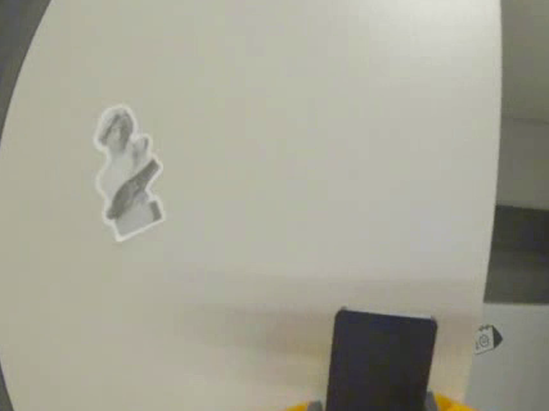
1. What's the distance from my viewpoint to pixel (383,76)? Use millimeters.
148 mm from the camera.
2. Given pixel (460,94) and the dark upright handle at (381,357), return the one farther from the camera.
Pixel (460,94) is the more distant one.
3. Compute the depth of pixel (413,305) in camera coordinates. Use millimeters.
Depth: 143 mm.
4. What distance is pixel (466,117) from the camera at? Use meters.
Somewhere near 0.140 m.
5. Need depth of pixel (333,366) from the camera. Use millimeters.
Maybe 117 mm.
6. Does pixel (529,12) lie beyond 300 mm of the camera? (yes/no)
No.
